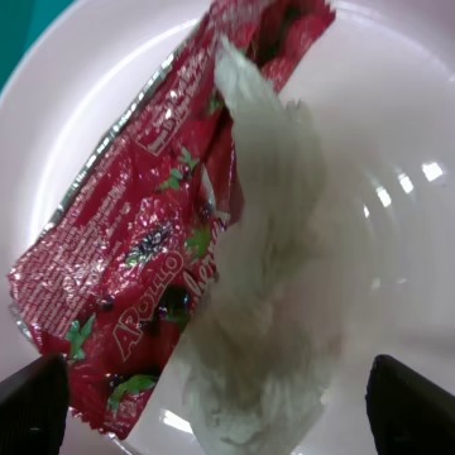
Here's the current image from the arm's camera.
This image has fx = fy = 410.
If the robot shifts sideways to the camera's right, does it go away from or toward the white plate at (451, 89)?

toward

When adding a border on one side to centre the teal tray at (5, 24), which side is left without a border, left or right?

right

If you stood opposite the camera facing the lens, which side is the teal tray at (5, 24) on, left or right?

right

